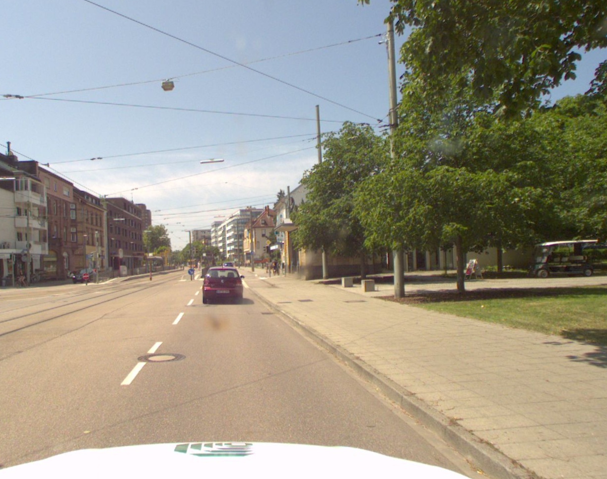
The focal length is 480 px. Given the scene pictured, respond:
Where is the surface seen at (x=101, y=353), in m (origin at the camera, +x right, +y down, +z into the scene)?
(-3.60, 2.01, 7.96)

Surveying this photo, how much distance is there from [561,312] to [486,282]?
13.3 metres

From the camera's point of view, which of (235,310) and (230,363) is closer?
(230,363)

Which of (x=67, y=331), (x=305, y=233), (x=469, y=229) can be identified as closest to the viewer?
(x=67, y=331)

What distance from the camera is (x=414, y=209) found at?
16.9 meters

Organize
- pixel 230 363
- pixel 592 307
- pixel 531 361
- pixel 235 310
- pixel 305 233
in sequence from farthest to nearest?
1. pixel 305 233
2. pixel 235 310
3. pixel 592 307
4. pixel 230 363
5. pixel 531 361

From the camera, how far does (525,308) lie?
1299 cm

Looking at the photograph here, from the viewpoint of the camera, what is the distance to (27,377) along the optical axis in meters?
6.13

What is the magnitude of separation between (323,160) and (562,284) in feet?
43.7

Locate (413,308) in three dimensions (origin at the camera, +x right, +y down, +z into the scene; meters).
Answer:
(2.92, 1.93, 14.37)

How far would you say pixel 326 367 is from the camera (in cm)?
725

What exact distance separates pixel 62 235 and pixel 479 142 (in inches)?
2410

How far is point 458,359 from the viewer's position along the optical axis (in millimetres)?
7038

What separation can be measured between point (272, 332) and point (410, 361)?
4395 millimetres

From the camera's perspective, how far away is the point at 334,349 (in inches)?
329

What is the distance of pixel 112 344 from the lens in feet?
29.2

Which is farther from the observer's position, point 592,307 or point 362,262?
point 362,262

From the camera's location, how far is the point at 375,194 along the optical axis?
1796 centimetres

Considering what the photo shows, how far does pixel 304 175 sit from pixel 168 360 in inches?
974

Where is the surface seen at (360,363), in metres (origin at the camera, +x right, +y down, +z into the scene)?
(0.74, 1.75, 7.07)

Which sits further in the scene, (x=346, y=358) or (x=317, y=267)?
(x=317, y=267)

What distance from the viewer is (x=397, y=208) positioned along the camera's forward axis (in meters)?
16.8

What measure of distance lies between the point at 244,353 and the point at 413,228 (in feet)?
32.4
